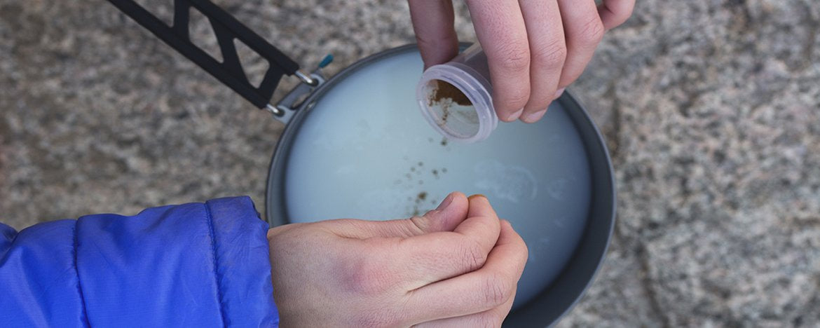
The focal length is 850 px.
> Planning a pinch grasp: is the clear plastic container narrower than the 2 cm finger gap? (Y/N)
N.
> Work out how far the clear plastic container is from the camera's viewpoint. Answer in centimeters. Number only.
38.7
